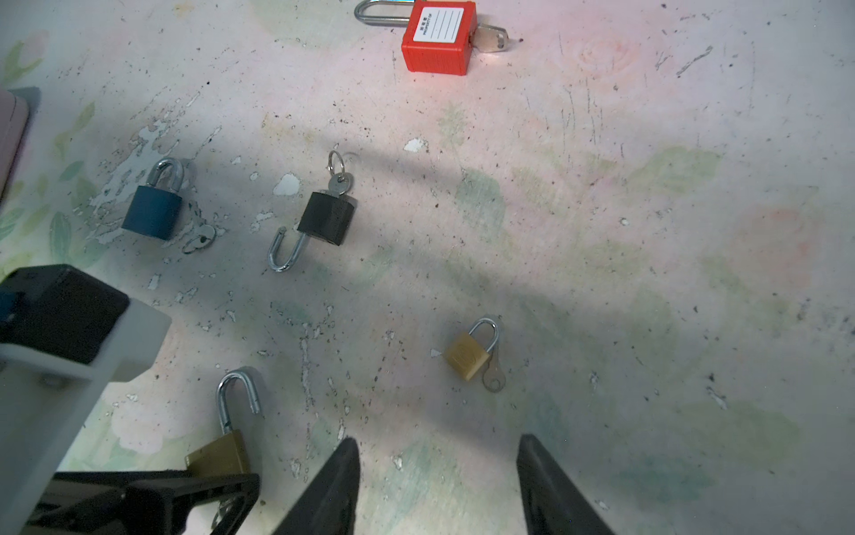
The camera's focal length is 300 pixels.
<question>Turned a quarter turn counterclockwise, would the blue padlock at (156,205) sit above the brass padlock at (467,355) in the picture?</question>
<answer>No</answer>
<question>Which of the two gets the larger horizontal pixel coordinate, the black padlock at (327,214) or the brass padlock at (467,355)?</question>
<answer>The brass padlock</answer>
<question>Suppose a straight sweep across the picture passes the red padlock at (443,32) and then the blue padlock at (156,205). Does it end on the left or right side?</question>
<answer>Left</answer>
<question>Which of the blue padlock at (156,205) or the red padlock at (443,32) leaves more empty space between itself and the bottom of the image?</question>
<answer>The red padlock</answer>
